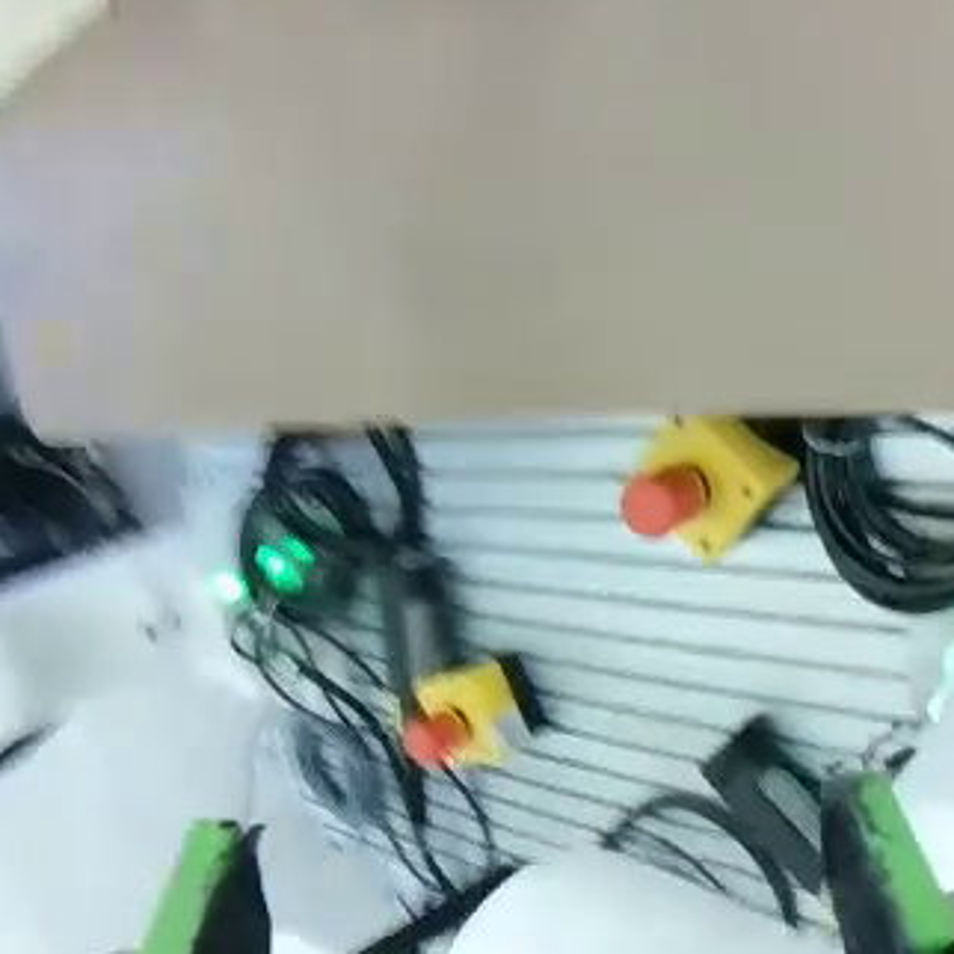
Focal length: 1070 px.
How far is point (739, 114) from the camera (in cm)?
42.8
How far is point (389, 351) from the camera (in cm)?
62.3
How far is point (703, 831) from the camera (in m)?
0.78
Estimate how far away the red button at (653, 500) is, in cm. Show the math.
True size: about 4.6 cm
Endpoints: (623, 500), (706, 500)
Apparent size = 706 - 623 = 83 px
Distance from the camera = focal length * true size / apparent size = 1070 * 4.6 / 83 = 59.3 cm
